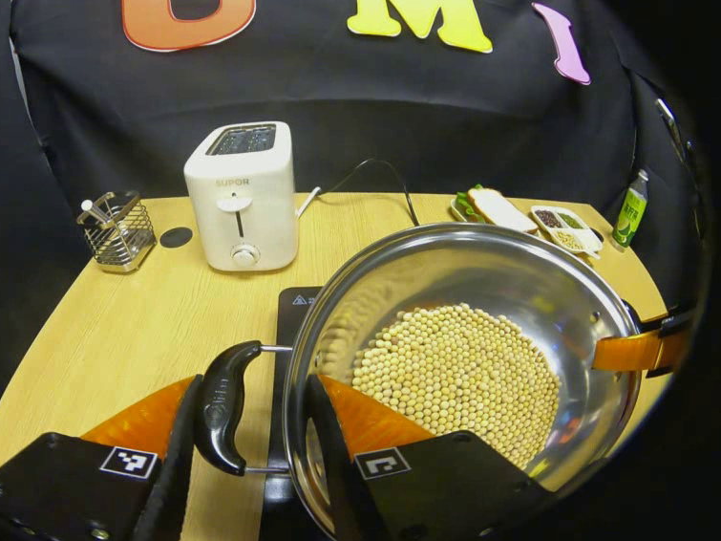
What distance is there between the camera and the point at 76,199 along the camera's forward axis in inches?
17.64

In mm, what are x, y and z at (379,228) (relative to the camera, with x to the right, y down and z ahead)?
(32, -73, 478)

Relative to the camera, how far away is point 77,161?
394 millimetres

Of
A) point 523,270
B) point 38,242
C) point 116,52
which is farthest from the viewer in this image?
point 38,242

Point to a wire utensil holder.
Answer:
[117,230]

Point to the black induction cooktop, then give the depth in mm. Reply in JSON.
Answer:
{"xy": [296, 307], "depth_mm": 273}

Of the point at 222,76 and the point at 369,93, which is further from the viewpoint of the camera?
the point at 369,93

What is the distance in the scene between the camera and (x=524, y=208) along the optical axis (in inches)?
23.22

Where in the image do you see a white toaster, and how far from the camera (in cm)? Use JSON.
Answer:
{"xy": [242, 192], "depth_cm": 28.0}

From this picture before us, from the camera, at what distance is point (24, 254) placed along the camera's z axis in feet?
1.071

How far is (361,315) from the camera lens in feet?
0.686

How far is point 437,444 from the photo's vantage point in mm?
81

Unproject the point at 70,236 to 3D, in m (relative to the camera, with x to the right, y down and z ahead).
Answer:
(-0.647, -0.078, 0.454)

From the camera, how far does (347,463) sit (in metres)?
0.077

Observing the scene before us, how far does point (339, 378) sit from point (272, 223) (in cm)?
20.9

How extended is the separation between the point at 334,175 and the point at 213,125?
10.64 inches

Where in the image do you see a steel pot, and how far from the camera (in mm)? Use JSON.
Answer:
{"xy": [498, 273], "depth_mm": 249}

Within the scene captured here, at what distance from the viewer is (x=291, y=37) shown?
393mm

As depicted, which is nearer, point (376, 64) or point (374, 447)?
point (374, 447)

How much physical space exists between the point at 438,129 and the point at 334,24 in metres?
0.323

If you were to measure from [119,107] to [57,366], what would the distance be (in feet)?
1.757
